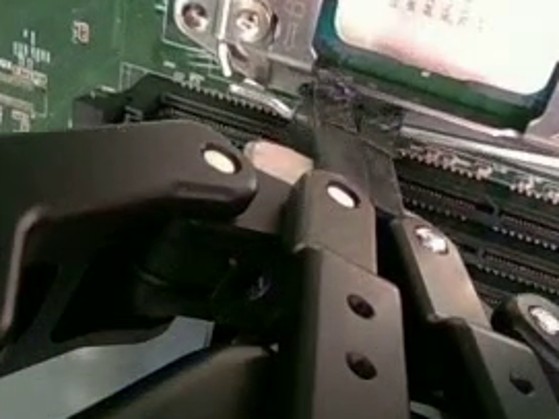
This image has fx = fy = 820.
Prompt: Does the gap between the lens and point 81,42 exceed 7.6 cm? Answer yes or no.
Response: Yes

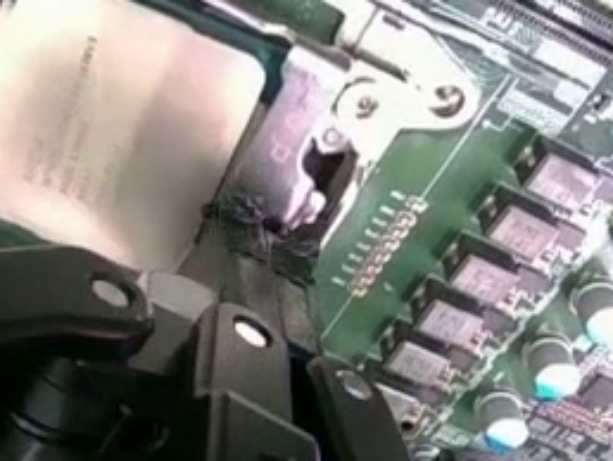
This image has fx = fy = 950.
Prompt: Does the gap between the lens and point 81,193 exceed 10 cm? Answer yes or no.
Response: Yes

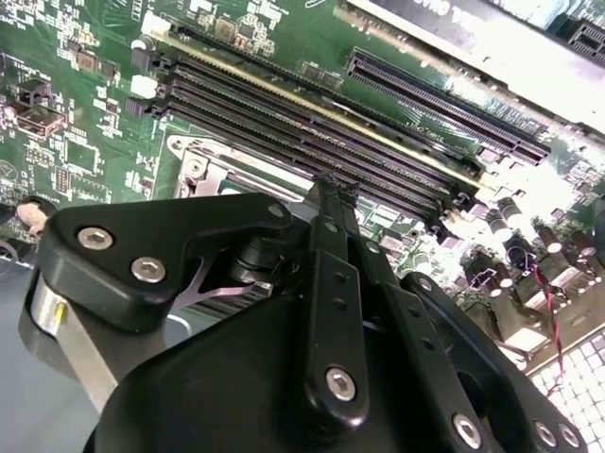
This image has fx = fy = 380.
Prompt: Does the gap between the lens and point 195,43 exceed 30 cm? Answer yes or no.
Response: No

